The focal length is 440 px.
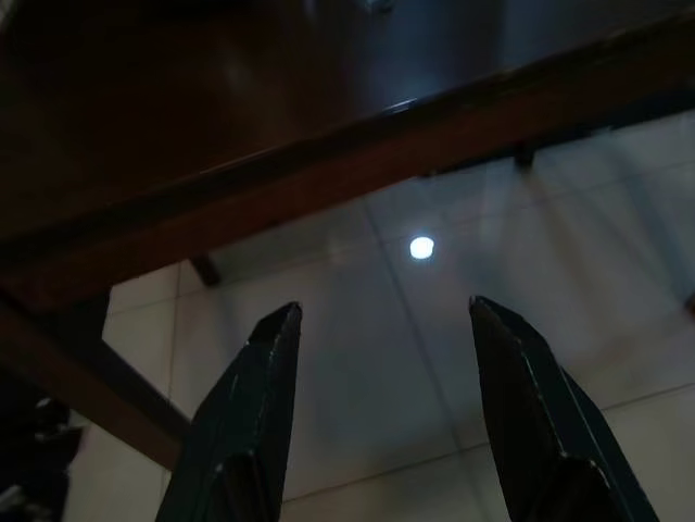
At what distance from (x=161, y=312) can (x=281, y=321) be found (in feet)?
3.362

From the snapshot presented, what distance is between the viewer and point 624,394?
760 mm

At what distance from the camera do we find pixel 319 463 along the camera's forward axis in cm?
76.9

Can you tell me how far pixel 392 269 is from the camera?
3.331 feet

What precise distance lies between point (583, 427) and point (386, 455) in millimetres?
758

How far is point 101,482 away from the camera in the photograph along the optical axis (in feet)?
2.643

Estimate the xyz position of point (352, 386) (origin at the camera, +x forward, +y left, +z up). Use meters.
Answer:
(0.839, -0.001, -0.242)

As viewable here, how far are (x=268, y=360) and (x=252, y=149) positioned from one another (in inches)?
7.53

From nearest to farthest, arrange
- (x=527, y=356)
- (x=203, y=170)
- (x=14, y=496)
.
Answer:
(x=527, y=356) → (x=203, y=170) → (x=14, y=496)

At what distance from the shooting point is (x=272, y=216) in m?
0.275

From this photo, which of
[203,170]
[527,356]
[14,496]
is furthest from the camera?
[14,496]

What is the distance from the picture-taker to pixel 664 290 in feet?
2.831

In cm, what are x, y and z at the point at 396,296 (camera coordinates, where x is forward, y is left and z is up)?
(95.9, -9.8, -7.8)

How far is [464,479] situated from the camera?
0.707 meters

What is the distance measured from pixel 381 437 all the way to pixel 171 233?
634 mm

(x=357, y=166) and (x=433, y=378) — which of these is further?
(x=433, y=378)

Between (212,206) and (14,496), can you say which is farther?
(14,496)

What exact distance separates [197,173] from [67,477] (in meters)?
0.860

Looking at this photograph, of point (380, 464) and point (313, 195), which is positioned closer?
point (313, 195)

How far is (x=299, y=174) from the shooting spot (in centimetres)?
26.0

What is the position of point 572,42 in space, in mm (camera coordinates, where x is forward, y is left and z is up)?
(258, -132, 130)

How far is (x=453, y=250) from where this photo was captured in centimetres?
102.1

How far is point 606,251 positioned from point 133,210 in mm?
975
